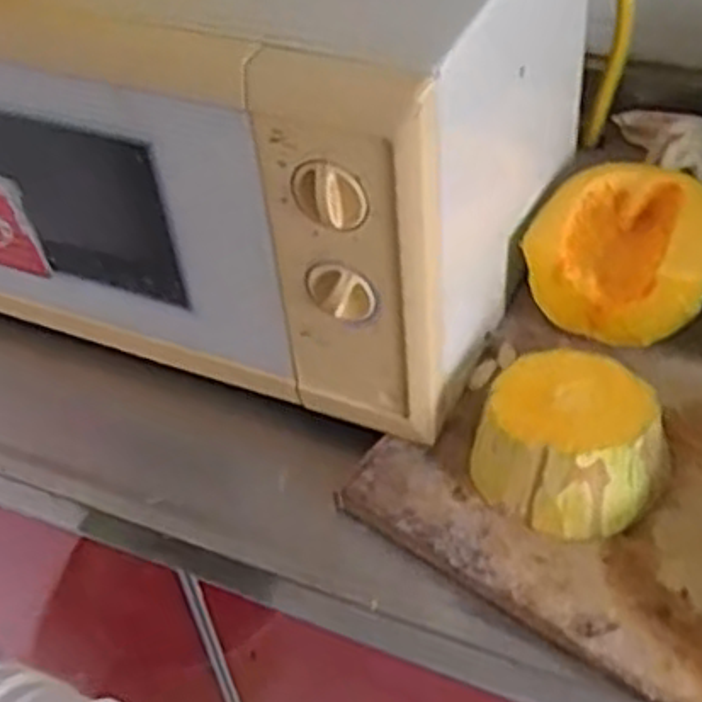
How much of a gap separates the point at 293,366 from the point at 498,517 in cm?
17.1

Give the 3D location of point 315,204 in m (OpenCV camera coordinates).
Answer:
(-0.020, -0.084, 0.567)

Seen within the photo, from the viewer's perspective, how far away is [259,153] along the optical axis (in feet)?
1.83

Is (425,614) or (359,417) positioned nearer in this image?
(425,614)

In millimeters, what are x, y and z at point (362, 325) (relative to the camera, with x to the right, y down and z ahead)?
(8, -17, 628)

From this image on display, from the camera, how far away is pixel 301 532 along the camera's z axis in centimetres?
68.0

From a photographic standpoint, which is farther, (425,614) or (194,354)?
(194,354)

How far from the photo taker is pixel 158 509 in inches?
27.44

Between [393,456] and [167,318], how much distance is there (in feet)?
0.61

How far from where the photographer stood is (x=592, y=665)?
1.917ft

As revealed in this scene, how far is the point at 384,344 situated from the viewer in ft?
2.07

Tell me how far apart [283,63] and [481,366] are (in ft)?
0.97

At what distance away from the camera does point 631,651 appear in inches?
22.83

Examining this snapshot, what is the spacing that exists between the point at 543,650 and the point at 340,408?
207mm

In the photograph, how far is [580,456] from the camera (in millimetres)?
599

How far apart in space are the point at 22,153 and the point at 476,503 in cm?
38.4

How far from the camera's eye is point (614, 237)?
30.92 inches

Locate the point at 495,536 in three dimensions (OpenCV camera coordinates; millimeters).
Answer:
(91, 115, 632)

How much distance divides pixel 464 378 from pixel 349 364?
101 millimetres

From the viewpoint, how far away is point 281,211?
0.58 metres
